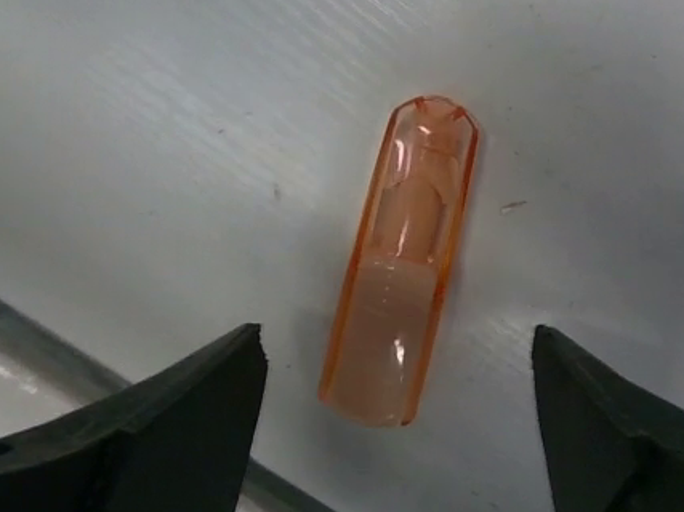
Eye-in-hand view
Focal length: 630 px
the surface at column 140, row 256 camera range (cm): 17.4
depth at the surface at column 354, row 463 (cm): 18.4
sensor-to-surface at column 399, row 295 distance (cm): 15.2
